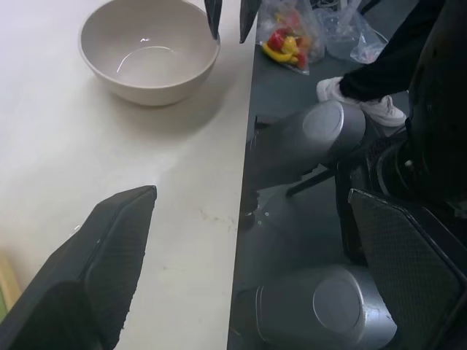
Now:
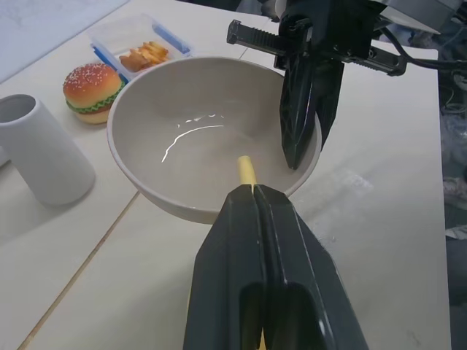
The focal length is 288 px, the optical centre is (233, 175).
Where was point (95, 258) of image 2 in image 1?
out of view
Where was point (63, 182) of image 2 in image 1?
out of view
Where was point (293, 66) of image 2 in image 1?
moved
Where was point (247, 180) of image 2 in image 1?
moved
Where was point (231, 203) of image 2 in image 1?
on the gripper
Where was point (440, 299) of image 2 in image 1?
[242, 160]
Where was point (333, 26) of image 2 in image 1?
out of view
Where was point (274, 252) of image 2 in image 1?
on the gripper
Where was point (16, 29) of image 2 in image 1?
out of view
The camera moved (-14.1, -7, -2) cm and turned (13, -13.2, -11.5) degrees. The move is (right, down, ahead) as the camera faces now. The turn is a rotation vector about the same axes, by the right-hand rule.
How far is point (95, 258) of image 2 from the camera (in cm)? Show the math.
In image 1: out of view, so can't triangulate
Depth ≈ 30.3 cm
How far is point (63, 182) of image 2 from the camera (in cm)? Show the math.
In image 1: out of view, so can't triangulate
Depth ≈ 32.1 cm
